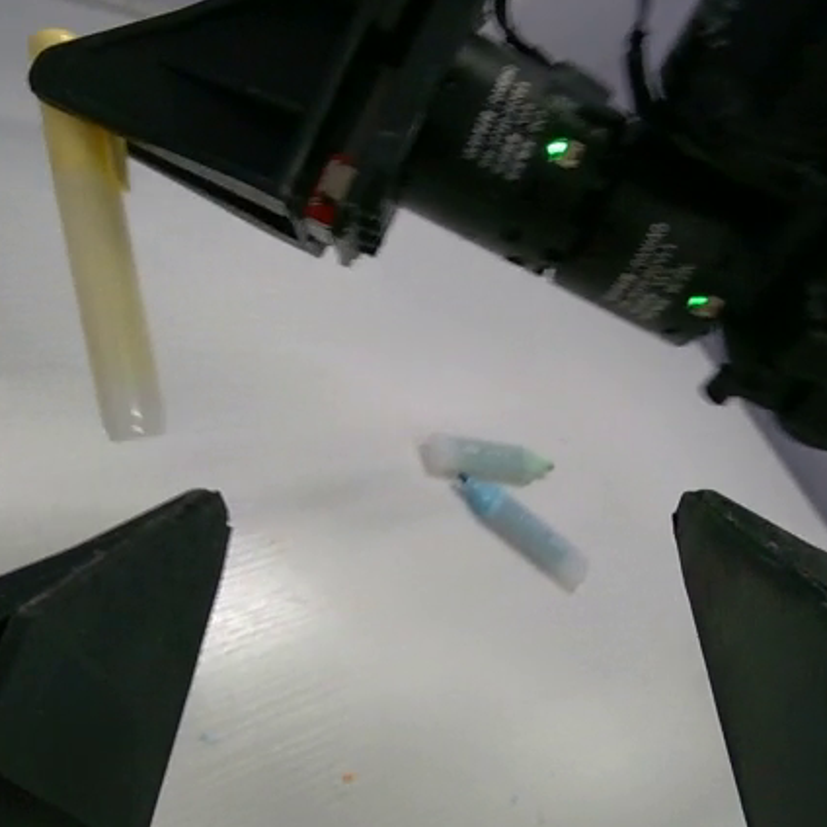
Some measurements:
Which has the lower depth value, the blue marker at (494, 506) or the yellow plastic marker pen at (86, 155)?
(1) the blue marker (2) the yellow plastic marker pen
(2)
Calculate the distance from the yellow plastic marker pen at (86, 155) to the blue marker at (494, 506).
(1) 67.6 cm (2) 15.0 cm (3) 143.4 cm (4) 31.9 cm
(4)
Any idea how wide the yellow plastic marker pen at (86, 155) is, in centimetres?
1.7 cm
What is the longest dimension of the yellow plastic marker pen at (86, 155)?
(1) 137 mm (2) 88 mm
(2)
